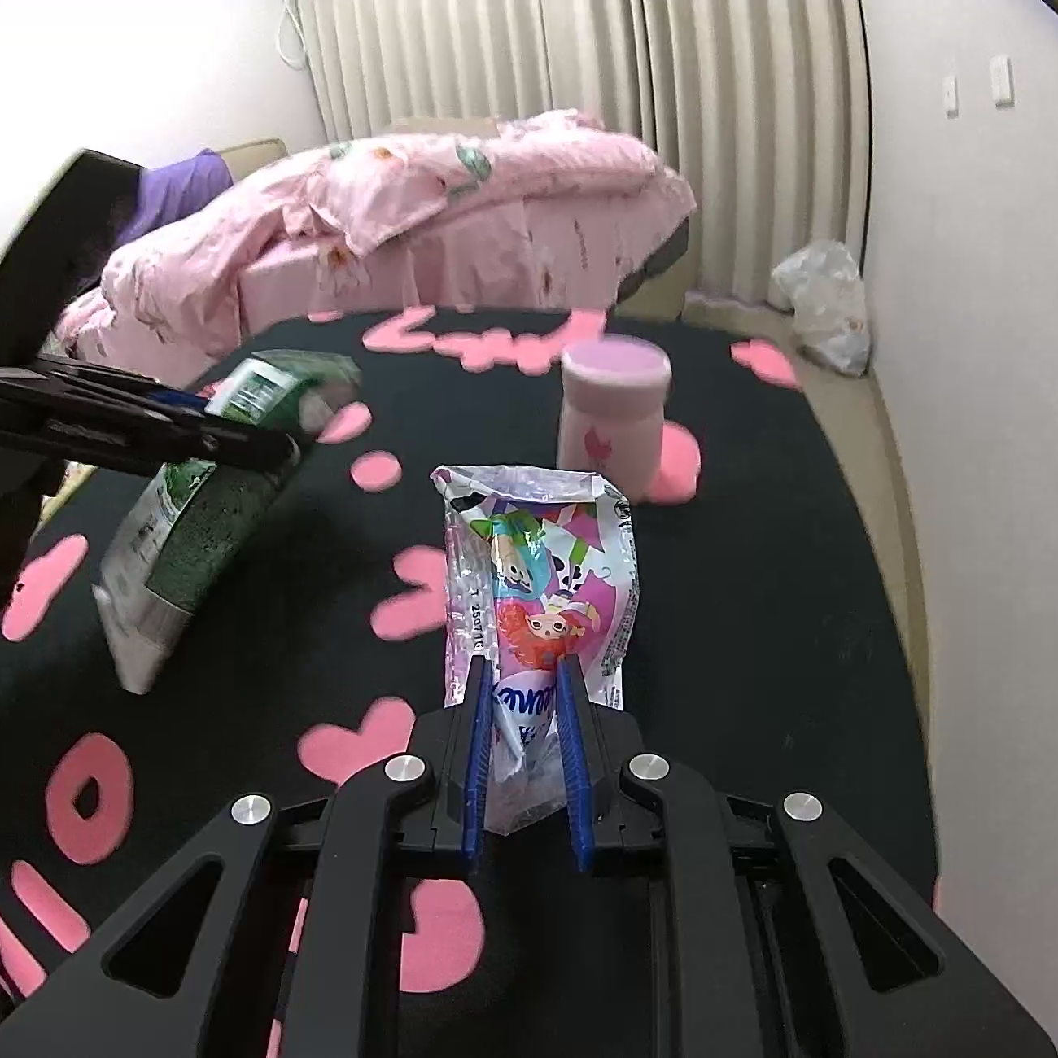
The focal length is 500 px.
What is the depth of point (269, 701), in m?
0.17
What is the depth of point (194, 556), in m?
0.18
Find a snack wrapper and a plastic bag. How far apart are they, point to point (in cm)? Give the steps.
Snack wrapper: pixel (540, 545), depth ≈ 14.5 cm
Plastic bag: pixel (820, 281), depth ≈ 125.6 cm
Gap in the image plane ≈ 130.3 cm
Depth gap = 125.6 − 14.5 = 111.1 cm
Distance = √(gap in the image plane² + depth gap²) = √(130.3² + 111.1²) = 171.2 cm
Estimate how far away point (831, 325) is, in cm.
128.7
